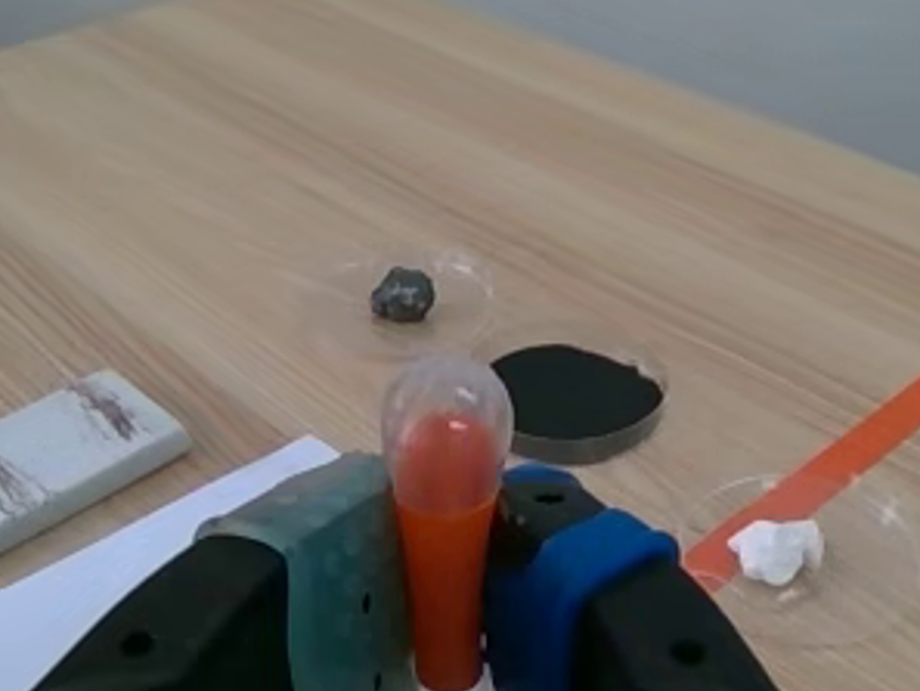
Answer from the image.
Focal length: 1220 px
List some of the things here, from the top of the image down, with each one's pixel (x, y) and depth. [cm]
dark gray rock: [404, 295]; 56.5 cm
clear petri dish: [339, 320]; 57.8 cm
black powder dish: [577, 398]; 52.4 cm
white crumpled lump: [766, 553]; 44.3 cm

